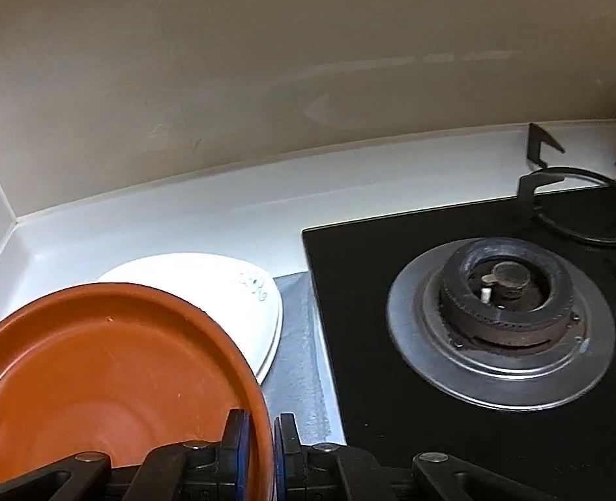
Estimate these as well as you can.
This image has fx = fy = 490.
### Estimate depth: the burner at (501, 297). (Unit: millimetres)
358 millimetres

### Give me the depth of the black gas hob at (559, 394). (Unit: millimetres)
306 millimetres

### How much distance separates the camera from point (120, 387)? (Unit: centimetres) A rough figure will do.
16 centimetres

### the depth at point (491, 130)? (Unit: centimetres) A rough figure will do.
57 centimetres

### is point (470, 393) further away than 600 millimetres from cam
No

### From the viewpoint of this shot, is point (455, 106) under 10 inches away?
No

